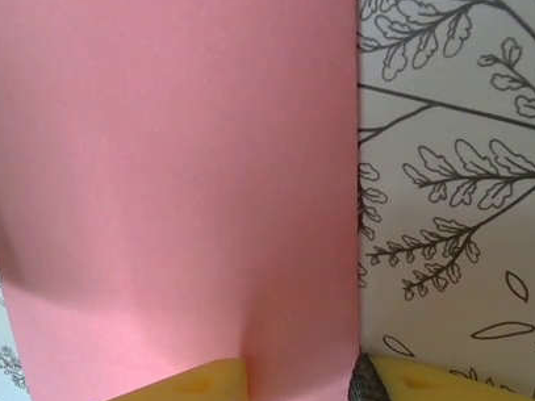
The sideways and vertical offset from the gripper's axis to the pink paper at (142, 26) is 0.03 m to the left and 0.06 m up.
